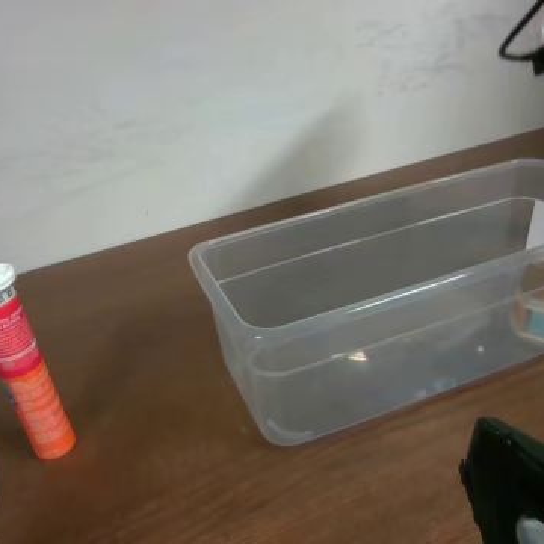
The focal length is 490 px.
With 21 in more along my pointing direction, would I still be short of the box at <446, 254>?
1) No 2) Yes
1) No
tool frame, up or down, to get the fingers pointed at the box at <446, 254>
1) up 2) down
2) down
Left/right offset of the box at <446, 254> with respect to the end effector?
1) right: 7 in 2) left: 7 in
1) right: 7 in
